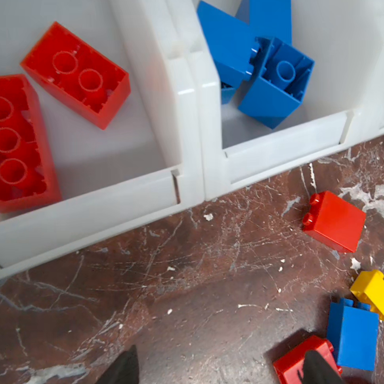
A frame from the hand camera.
<question>How much should the claw move across and up or down to aim at the red brick @ [289, 373]?</question>
<answer>Adjust 1.9 in right and 3.1 in down.</answer>
<question>Still short of the red brick @ [289, 373] after the jaws advance 0.9 in straight ahead? Answer yes or no.</question>
<answer>yes</answer>
